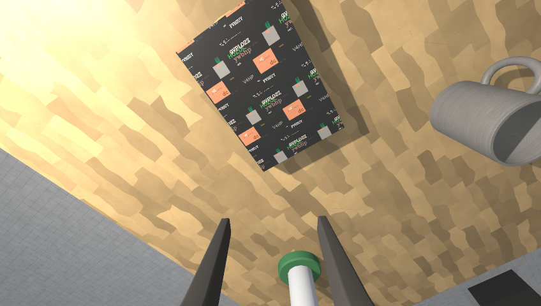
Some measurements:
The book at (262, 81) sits 301 mm from the camera.
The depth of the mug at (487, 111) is 273 mm.
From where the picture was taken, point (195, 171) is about 396 mm away.
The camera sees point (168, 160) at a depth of 386 mm.
